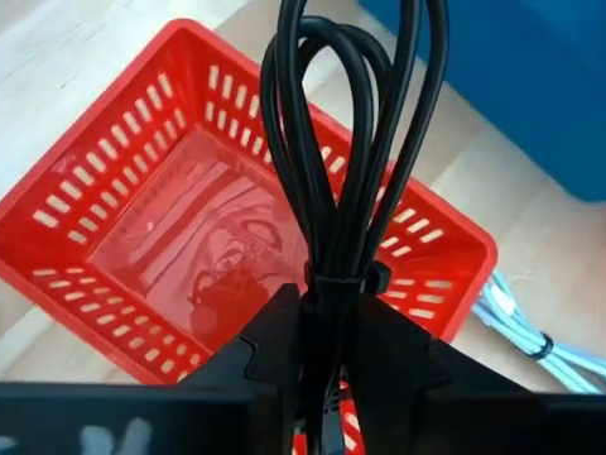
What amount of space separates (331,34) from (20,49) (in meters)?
0.185

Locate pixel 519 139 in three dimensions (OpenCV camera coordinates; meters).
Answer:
(0.117, -0.048, 0.232)

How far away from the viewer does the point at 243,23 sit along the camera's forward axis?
0.717ft

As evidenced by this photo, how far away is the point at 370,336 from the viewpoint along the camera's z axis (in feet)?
0.255

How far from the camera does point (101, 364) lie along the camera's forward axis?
16.9cm

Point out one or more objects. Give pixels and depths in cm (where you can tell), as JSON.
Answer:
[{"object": "red bin", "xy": [116, 228], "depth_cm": 18.0}, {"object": "black cable", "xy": [344, 139]}]

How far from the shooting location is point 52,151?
0.430 ft

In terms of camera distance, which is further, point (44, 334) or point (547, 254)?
point (547, 254)

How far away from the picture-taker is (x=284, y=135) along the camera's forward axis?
9.3 centimetres

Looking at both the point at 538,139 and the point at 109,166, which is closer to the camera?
the point at 109,166

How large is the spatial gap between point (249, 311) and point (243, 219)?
1.72 inches

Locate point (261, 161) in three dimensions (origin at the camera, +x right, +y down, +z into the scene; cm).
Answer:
(-2.0, -3.2, 19.8)

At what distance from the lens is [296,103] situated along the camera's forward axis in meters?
0.086

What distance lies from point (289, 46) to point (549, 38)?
14.8 cm

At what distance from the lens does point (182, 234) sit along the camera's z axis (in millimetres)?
188

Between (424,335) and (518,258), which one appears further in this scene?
(518,258)

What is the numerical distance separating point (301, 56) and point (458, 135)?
0.556ft

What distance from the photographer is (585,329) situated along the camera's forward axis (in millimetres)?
225
